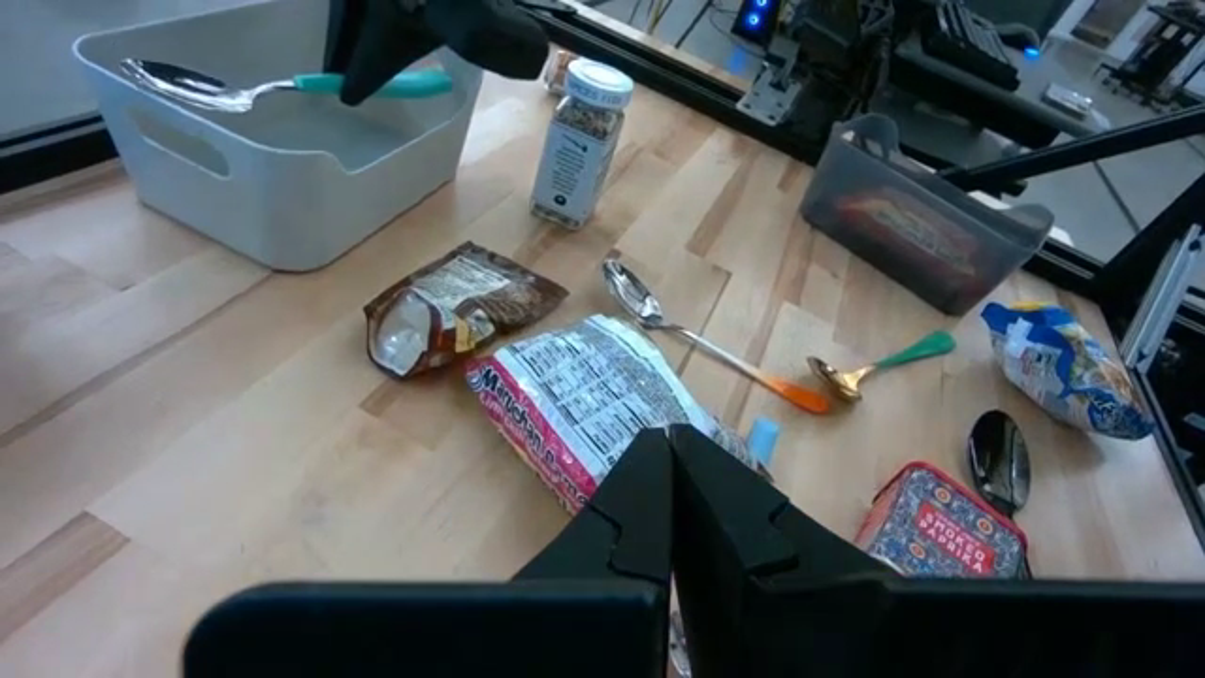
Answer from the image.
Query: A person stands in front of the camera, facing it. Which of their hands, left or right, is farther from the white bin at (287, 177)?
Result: left
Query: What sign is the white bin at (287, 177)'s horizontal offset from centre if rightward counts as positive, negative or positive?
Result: negative
